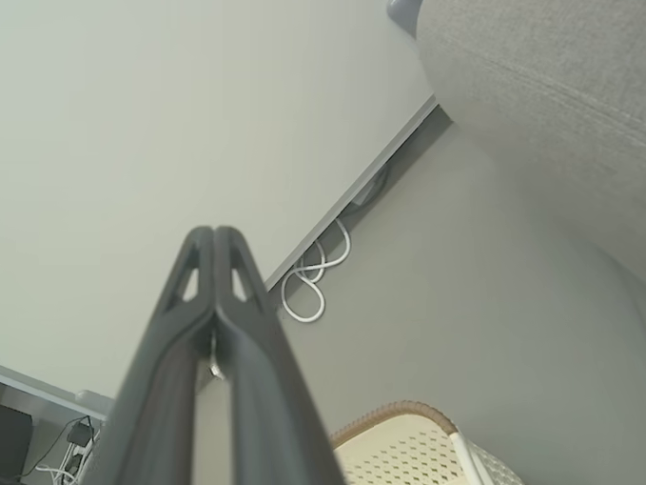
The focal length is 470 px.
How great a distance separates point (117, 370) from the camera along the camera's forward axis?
3.061 feet

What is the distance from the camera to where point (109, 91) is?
25.06 inches

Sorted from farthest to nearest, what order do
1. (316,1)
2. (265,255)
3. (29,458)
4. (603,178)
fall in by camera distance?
(29,458) → (265,255) → (316,1) → (603,178)

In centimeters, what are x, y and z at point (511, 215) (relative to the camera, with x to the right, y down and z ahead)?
(24.7, -3.7, 69.2)

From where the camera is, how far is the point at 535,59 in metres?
0.289

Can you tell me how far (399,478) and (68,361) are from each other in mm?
685

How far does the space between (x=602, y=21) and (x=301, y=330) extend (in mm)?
733

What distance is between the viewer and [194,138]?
716 millimetres

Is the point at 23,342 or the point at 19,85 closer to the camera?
the point at 19,85

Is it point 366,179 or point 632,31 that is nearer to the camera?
point 632,31

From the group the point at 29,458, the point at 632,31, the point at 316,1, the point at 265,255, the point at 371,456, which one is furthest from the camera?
the point at 29,458

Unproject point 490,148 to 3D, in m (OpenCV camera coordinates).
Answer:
(0.130, -0.076, 0.405)

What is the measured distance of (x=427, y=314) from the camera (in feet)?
2.346

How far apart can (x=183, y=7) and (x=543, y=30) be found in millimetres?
498

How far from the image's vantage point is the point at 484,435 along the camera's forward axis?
582 mm

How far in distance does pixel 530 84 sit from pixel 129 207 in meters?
0.632

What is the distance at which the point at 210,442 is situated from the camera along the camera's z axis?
2.997 feet

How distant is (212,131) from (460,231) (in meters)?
0.402

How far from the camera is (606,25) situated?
0.813 feet

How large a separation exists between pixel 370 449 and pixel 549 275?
0.294 m

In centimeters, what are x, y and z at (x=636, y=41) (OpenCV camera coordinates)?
(13.9, -9.1, 23.3)

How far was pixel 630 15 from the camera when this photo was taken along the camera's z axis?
0.238 metres

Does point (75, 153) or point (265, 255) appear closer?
point (75, 153)
